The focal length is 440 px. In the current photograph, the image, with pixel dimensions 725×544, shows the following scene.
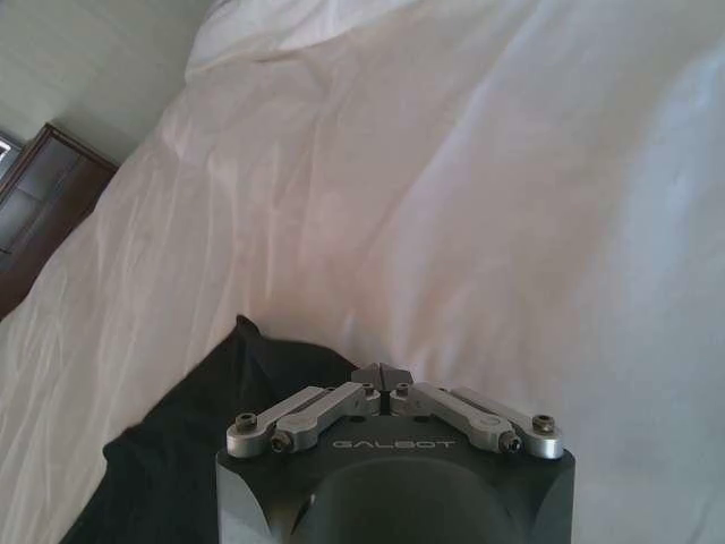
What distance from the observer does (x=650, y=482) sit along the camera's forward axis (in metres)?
0.156

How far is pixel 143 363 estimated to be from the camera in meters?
0.478

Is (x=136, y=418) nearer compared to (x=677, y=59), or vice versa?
(x=677, y=59)

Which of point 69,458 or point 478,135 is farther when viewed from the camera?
point 69,458

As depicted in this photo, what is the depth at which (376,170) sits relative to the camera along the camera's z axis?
347 mm

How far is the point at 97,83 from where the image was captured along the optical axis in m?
2.827

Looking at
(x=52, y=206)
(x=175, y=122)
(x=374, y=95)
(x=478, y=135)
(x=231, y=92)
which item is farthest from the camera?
(x=52, y=206)

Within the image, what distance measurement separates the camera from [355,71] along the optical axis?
48.1 cm

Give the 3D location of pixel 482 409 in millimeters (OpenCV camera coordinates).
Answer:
(41, 44, 145)

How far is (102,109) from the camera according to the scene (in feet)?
9.454

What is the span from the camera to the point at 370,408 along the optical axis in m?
0.164

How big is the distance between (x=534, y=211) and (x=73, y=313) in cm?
81.6

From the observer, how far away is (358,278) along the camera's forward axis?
0.998 feet

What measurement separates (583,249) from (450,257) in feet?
0.240

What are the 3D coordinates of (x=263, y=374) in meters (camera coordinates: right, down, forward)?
(-0.068, 0.071, 0.320)

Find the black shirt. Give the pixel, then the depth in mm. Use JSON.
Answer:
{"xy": [194, 455], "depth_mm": 328}

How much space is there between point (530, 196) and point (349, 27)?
0.440m

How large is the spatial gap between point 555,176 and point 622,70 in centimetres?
7.2
